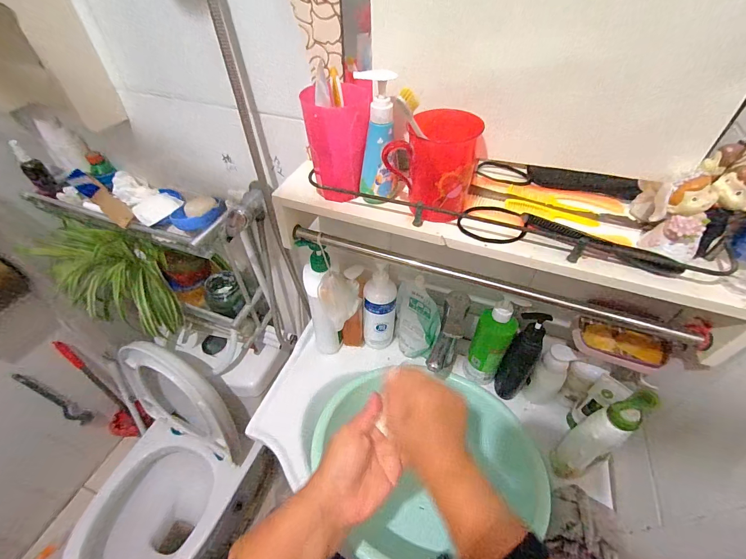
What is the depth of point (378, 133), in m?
0.399
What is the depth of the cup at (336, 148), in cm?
44.7
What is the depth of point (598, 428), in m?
0.463
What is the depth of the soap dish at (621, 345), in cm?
50.6
